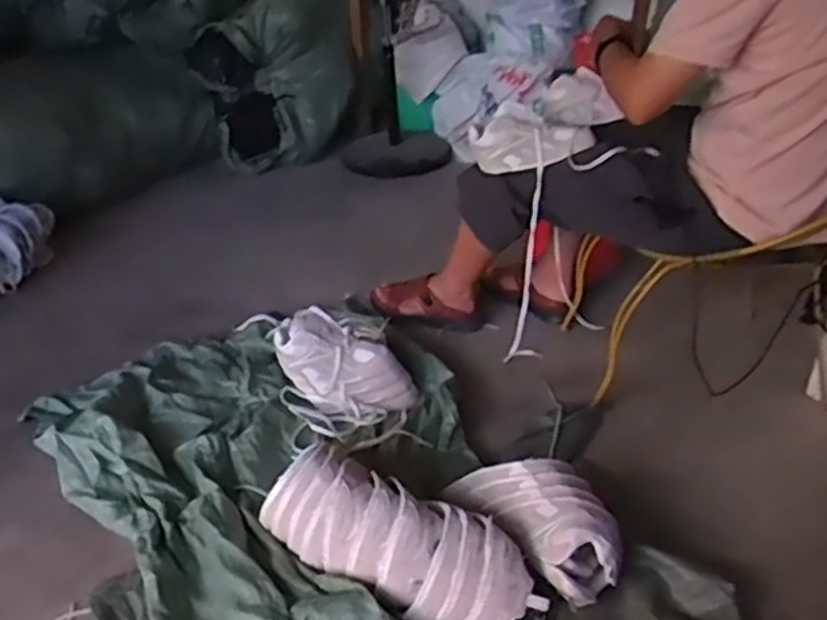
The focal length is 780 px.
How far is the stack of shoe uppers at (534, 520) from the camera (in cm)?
114.8
